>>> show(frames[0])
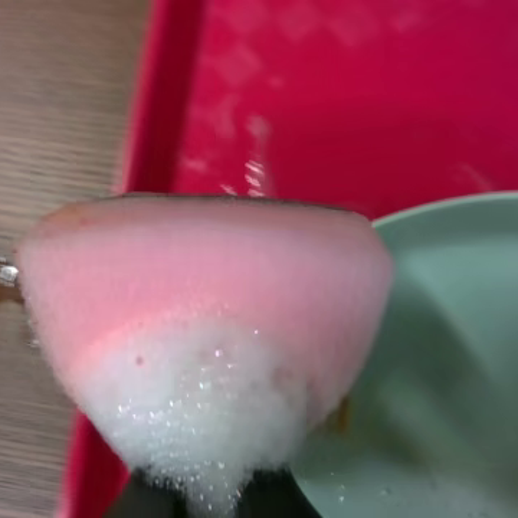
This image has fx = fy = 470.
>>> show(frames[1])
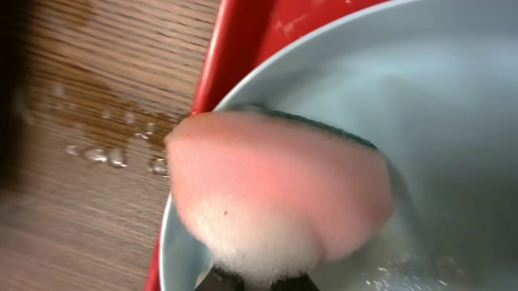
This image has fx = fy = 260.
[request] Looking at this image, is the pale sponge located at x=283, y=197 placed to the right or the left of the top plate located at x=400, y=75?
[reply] Left
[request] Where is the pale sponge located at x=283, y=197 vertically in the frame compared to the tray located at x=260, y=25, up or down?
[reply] Down
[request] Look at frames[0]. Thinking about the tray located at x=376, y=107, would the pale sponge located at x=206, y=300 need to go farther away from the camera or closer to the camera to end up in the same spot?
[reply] Farther
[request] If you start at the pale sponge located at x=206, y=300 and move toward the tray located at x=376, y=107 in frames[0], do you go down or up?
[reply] Up
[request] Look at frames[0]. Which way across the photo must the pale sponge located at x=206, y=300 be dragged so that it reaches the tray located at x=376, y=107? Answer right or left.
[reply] Right
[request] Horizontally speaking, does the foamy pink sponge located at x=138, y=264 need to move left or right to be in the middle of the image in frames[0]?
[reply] Right
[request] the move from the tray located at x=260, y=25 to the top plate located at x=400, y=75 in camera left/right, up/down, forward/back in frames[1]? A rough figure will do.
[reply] 5 cm to the right, 2 cm down, 1 cm back
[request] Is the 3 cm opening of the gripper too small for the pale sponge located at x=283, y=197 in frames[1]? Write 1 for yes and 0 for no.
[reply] 1
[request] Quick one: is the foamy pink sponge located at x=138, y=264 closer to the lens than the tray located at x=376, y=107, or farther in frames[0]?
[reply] Closer
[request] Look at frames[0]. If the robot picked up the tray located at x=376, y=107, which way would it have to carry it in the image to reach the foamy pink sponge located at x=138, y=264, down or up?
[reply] Down
